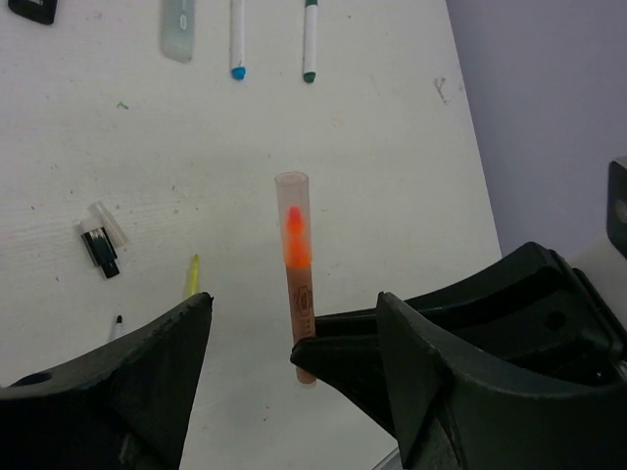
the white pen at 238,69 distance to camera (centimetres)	34.3
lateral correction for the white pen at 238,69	left
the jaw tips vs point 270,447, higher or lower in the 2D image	higher
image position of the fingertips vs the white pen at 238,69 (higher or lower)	lower
